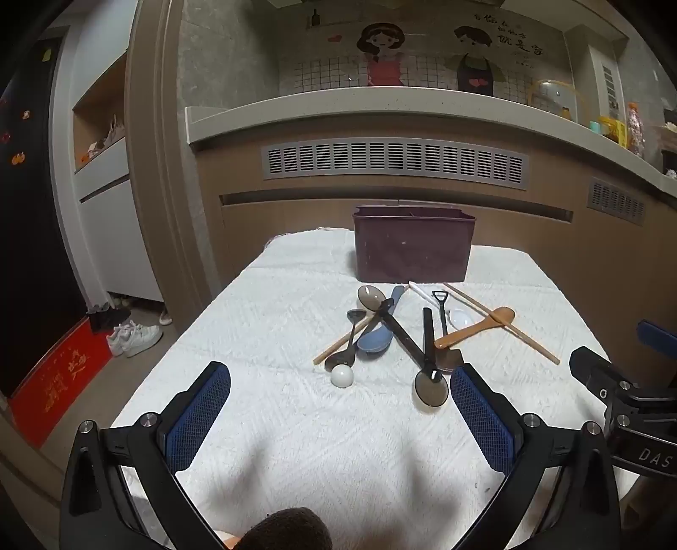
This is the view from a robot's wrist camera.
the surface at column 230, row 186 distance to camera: 568 millimetres
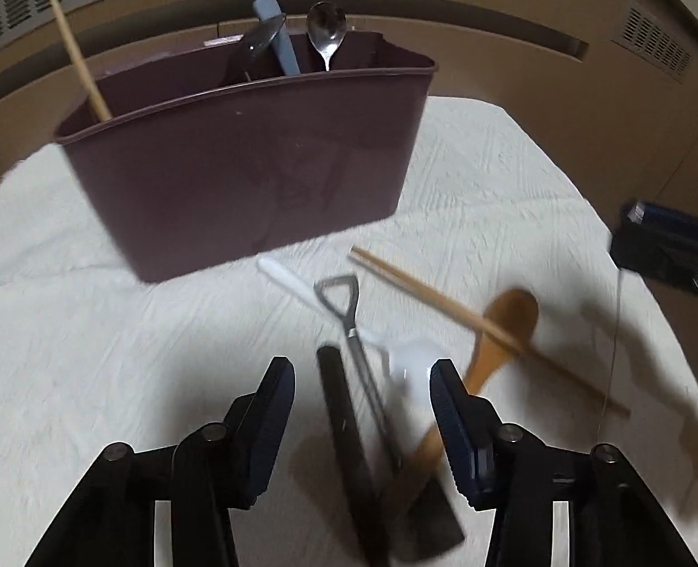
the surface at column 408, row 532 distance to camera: 120 millimetres
